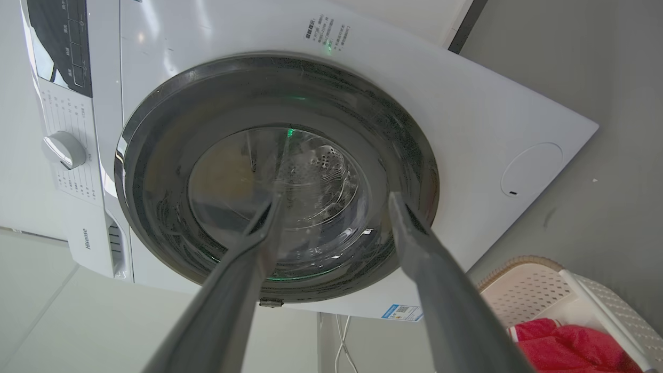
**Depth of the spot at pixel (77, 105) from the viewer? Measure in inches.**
~14.9 inches

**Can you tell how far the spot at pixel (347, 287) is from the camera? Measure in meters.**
~0.543 meters

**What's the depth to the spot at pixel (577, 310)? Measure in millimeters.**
~401 millimeters

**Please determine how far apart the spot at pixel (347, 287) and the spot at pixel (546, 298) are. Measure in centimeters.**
~34.6 centimeters

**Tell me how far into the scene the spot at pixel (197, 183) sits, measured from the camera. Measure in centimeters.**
~42.0 centimeters

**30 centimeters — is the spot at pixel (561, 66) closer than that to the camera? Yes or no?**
no

